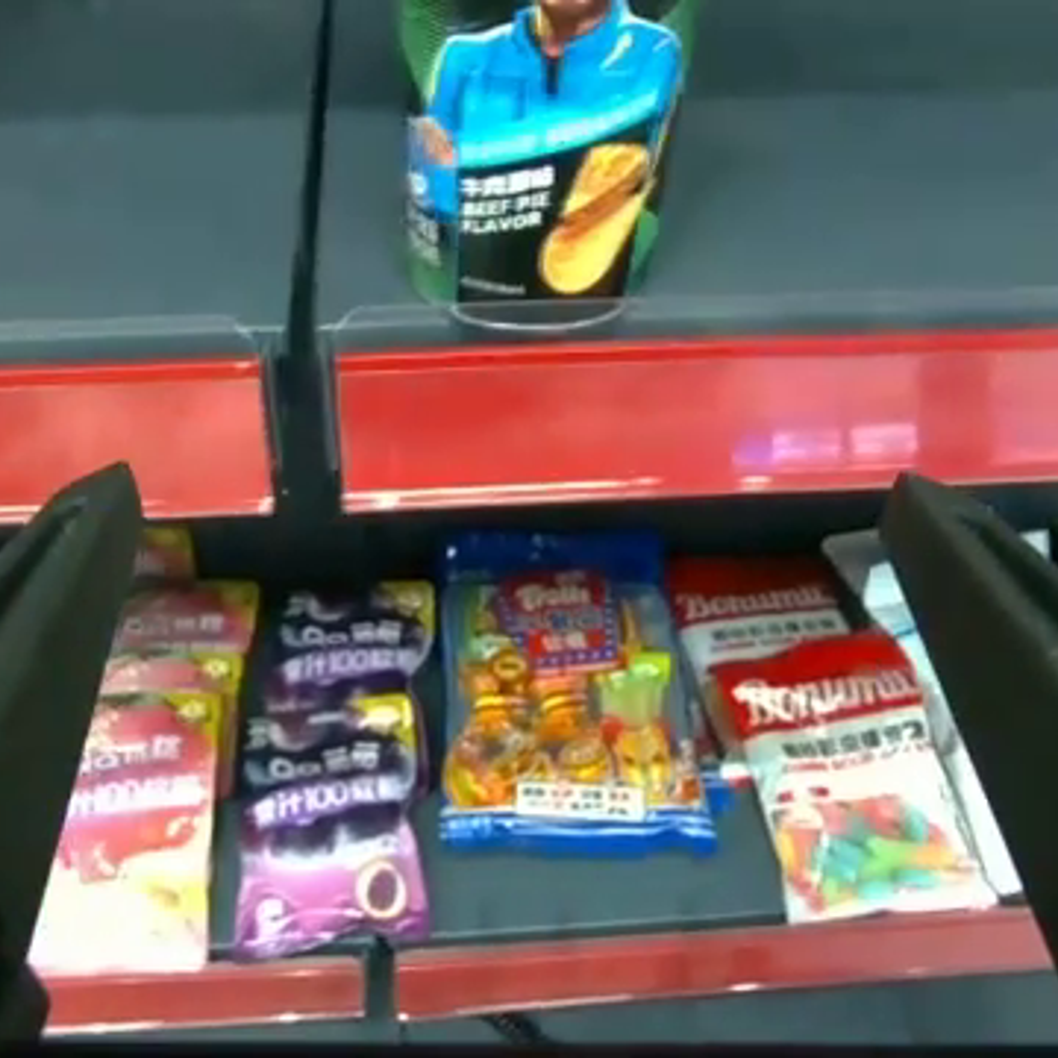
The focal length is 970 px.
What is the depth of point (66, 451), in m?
0.235
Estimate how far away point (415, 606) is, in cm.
68.5
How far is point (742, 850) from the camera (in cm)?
58.5
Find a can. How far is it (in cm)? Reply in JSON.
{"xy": [548, 77], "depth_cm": 19.3}
